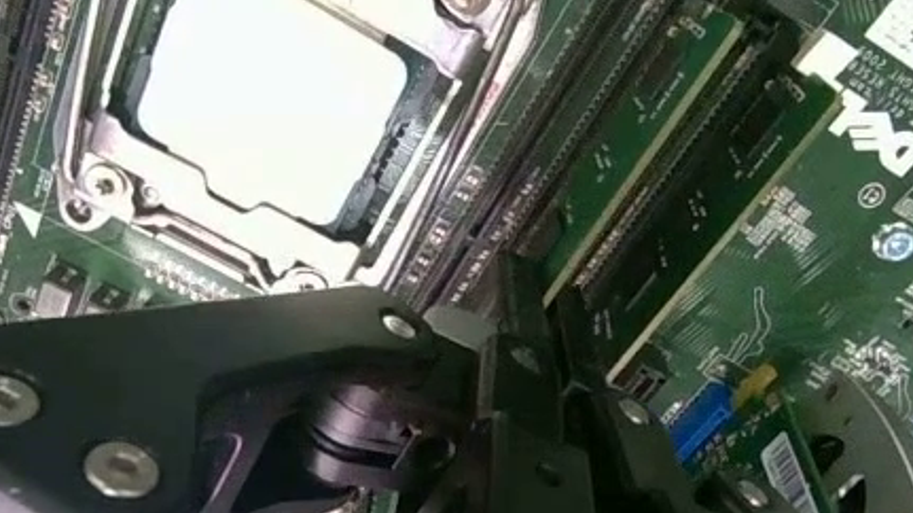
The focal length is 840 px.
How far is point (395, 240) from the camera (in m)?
0.176
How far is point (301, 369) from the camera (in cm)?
10.1
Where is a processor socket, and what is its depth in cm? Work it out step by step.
Pixel: (299, 49)
Edges: (88, 15), (487, 120)
Size in the image = √((487 - 88)² + (120 - 15)²) = 413 px
Actual size ≈ 7.7 cm
Distance from the camera = focal length · actual size / size in the image = 840 · 7.7 / 413 = 15.7 cm
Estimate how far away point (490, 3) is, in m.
0.148
